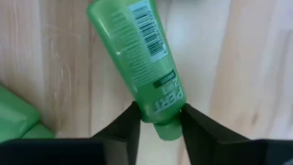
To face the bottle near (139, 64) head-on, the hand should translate 0.015 metres to the left and 0.036 metres up.
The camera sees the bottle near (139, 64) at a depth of 0.085 metres.
